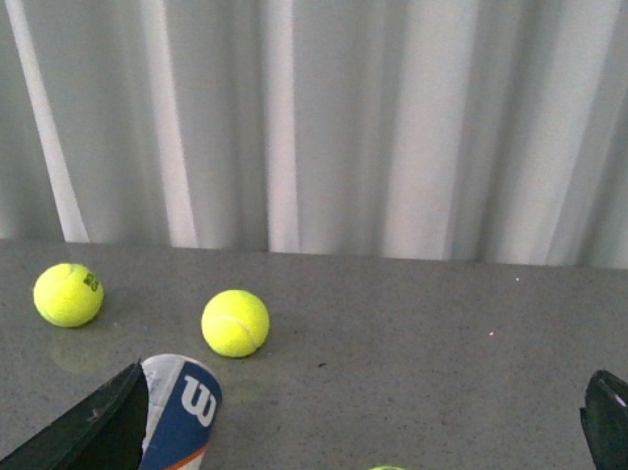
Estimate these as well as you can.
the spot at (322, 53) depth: 59.8cm
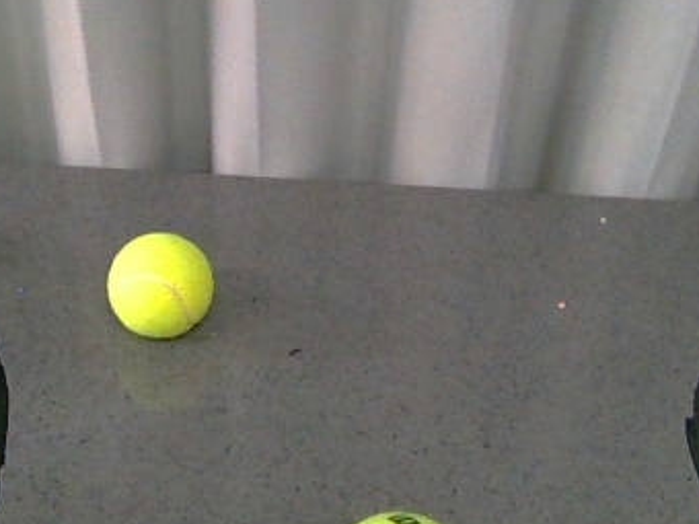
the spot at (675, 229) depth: 69.1cm
